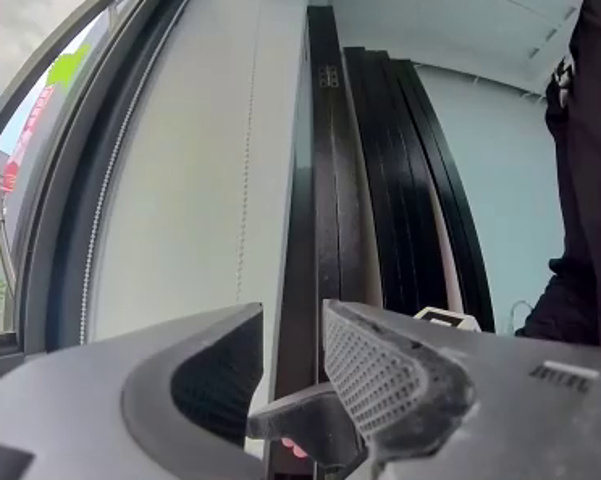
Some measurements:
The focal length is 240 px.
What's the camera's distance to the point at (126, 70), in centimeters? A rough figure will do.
approximately 26 cm

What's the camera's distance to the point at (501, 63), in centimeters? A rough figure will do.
approximately 131 cm

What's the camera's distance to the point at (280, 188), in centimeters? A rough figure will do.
approximately 28 cm

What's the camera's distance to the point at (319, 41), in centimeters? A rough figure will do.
approximately 38 cm

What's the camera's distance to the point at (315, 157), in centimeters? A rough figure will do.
approximately 35 cm

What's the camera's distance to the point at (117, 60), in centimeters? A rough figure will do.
approximately 25 cm

